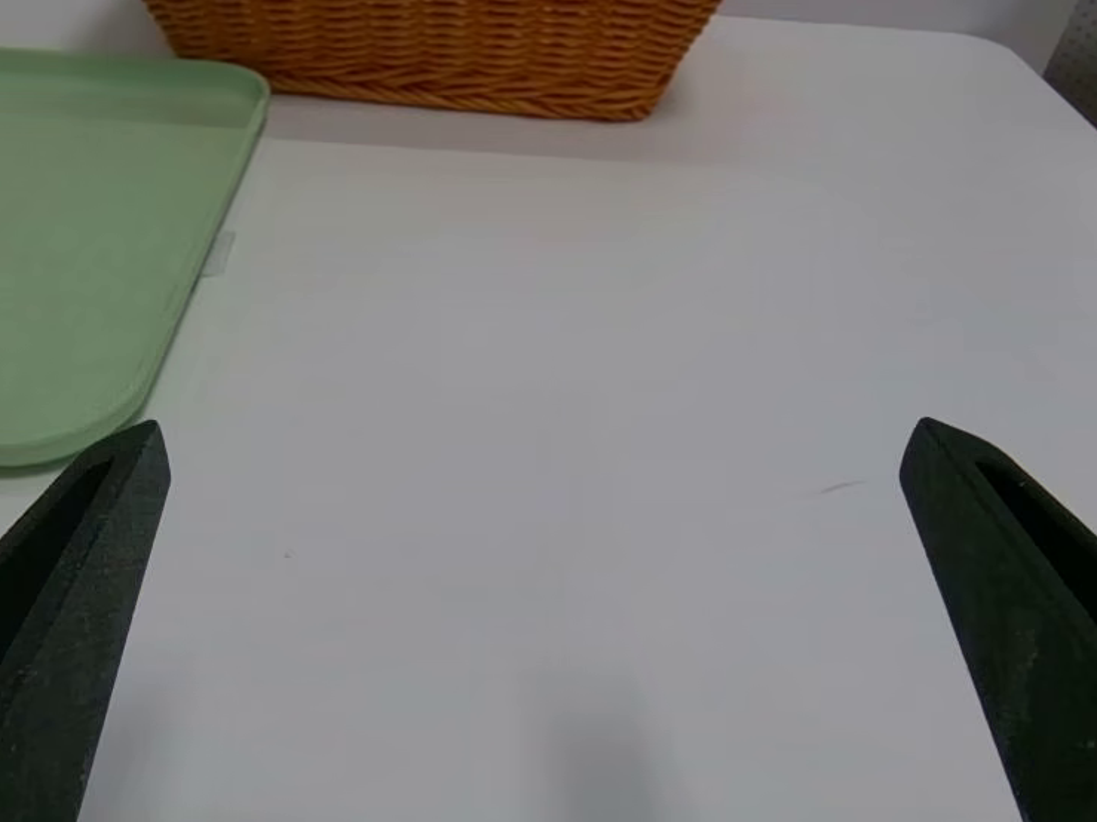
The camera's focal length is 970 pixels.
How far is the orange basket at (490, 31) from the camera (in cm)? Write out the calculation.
Physical size ≈ 23.4 cm
Edge pixels: (165, 36), (695, 36)
Size in the image = 695 − 165 = 530 px
Distance = focal length × physical size ÷ size in the image = 970 × 23.4 ÷ 530 = 42.8 cm
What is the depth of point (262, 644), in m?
0.221
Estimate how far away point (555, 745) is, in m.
0.207
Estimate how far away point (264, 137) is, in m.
0.411
